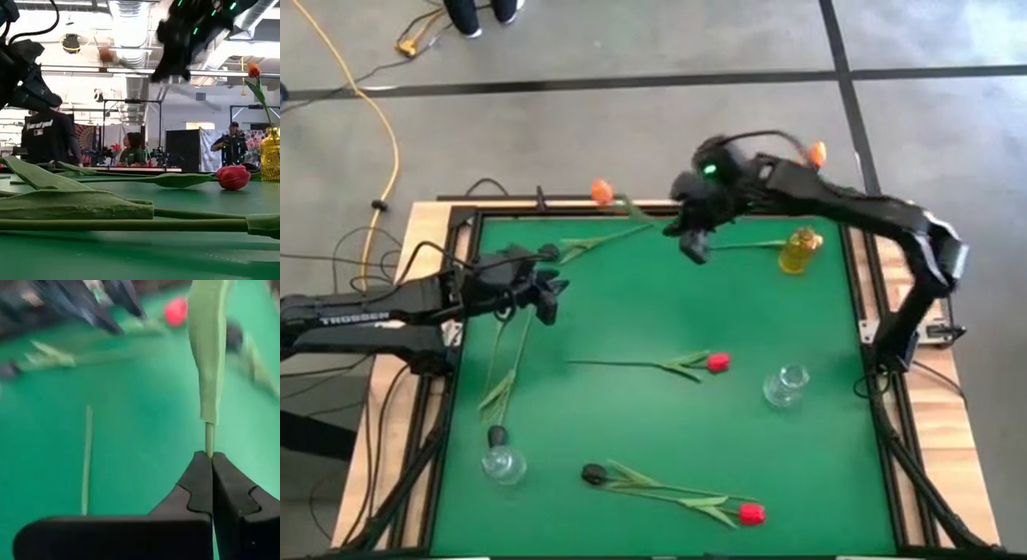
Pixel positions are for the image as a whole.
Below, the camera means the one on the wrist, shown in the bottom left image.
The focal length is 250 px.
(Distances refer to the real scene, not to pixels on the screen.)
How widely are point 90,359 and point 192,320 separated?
45.6 cm

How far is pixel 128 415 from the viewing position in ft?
1.442

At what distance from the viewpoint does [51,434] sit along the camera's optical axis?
47.4 centimetres

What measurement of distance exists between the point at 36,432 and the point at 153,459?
0.230 m

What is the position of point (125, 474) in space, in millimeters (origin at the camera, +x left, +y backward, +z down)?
(20, -390, 82)

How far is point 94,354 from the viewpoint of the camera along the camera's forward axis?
0.540m

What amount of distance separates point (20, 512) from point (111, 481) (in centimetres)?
14.9

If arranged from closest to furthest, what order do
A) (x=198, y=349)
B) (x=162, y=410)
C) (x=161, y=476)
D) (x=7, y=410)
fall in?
(x=198, y=349), (x=161, y=476), (x=162, y=410), (x=7, y=410)

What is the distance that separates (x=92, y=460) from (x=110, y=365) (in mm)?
195

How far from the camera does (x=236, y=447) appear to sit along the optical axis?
0.349 m

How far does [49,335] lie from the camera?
0.608 m

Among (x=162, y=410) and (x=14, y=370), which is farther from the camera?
(x=14, y=370)

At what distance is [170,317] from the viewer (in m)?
0.502

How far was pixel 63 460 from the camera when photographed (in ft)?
1.443

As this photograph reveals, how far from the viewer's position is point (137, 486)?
1.228ft

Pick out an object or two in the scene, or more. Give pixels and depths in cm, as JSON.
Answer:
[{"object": "long leaf", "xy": [207, 350], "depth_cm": 10.1}]

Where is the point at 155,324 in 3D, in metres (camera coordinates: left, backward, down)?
(-0.033, -0.520, -0.196)

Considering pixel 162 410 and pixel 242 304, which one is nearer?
pixel 162 410
